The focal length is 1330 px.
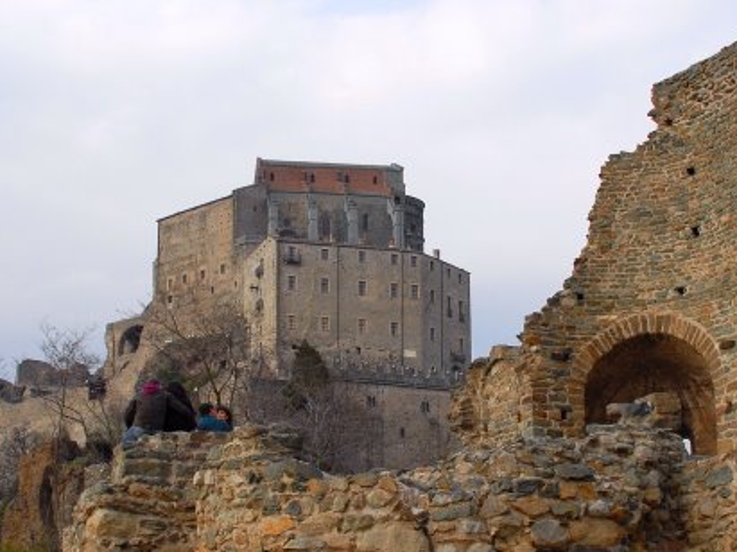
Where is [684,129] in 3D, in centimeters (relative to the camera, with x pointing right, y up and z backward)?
(517, 238, -2179)

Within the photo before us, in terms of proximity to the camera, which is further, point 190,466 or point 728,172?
point 728,172

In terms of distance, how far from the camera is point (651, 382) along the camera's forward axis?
73.7 ft

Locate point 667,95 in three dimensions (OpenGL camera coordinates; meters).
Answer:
(4.99, 2.99, -22.21)

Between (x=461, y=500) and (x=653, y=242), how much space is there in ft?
34.9

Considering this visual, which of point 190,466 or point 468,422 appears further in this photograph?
point 468,422

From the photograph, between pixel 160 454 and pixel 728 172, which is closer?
pixel 160 454

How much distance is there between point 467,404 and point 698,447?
13.5ft

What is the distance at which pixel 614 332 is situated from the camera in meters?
21.3

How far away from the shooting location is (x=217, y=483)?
1367cm

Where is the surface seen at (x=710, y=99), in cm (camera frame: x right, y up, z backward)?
(550, 283, -2140)

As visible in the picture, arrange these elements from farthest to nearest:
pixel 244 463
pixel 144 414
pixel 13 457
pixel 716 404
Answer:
pixel 13 457
pixel 716 404
pixel 144 414
pixel 244 463

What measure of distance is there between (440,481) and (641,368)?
429 inches

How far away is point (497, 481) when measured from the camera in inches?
471

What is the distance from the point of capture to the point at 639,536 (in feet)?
39.7

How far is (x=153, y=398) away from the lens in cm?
1649

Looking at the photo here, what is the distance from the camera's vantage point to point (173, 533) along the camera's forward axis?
582 inches

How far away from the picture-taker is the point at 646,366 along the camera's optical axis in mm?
22284

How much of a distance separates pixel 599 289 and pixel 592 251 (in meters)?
0.67

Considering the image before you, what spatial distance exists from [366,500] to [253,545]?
132 cm

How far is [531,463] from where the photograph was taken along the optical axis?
12.0 meters

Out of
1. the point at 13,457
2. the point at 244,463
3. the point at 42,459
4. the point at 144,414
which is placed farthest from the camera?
the point at 13,457

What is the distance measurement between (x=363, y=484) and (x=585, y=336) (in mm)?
9753
